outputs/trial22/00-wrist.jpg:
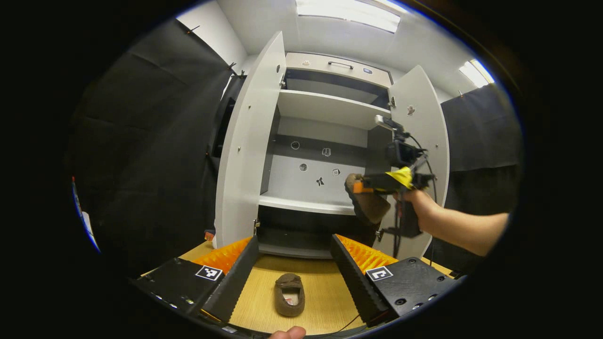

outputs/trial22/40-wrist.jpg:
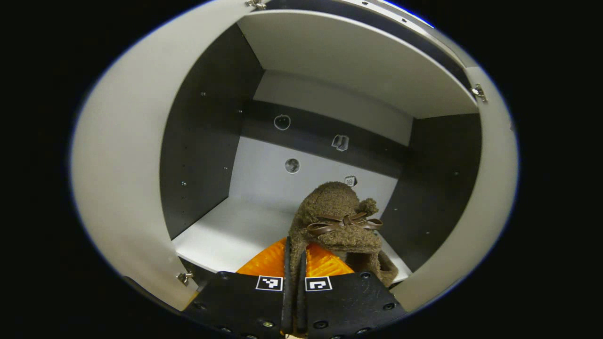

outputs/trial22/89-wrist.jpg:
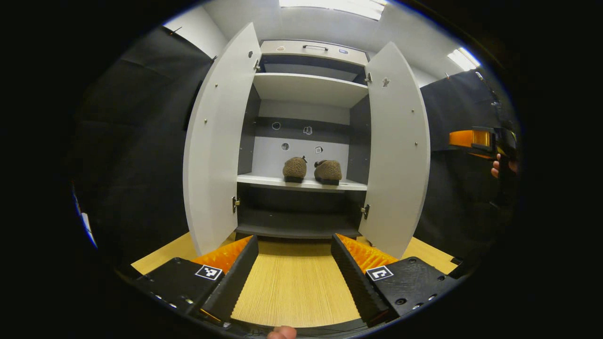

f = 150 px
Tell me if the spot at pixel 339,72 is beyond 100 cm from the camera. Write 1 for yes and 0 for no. 0
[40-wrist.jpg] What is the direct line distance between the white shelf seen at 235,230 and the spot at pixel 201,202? 10.3 cm
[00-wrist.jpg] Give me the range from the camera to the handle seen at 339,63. 51.8 cm
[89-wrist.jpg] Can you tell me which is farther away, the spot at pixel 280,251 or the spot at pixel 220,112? The spot at pixel 280,251
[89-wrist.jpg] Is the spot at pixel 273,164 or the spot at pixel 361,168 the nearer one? The spot at pixel 361,168
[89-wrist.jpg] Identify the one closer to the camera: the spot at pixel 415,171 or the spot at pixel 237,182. The spot at pixel 415,171
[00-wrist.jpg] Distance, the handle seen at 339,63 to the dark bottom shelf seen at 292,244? 93.2 cm
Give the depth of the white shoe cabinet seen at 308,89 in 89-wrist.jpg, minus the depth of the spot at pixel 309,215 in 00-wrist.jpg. -16.5 cm
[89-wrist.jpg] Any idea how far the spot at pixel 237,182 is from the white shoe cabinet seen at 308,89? 53.4 cm
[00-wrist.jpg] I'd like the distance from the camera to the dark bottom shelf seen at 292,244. 53.6 cm
